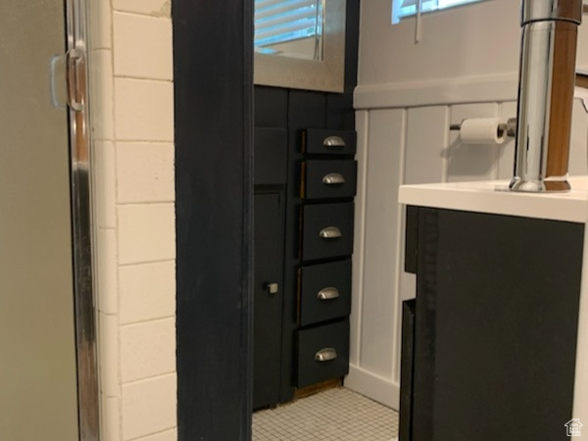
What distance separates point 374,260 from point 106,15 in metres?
1.35

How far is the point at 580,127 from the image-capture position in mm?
1428

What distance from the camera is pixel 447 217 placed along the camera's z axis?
0.66 metres

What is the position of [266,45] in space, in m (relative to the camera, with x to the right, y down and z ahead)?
(-0.10, -0.61, 2.01)

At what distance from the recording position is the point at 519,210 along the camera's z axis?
59 centimetres

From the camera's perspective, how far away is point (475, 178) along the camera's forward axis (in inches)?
66.3

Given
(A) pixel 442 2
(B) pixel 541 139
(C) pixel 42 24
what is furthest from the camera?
(A) pixel 442 2

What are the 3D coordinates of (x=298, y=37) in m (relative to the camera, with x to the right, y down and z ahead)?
(0.02, -0.63, 2.00)

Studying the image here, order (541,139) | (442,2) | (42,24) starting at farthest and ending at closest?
(442,2), (42,24), (541,139)

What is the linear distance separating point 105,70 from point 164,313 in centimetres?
39

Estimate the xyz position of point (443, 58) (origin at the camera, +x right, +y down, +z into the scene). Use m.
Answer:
(0.46, -0.49, 1.75)

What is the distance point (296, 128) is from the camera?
1899 mm

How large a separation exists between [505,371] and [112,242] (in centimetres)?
59

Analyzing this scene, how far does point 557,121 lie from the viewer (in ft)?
2.10

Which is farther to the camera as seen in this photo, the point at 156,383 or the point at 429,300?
the point at 156,383

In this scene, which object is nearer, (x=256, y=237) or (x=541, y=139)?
(x=541, y=139)

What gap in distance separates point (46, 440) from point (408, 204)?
0.71 m

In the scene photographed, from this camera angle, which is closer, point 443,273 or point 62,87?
point 443,273

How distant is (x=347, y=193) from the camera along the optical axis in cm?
201

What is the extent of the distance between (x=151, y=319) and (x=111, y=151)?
10.9 inches

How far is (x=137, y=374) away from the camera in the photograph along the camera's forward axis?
93cm

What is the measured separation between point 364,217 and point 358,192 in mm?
91

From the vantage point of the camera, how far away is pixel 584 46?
1431mm
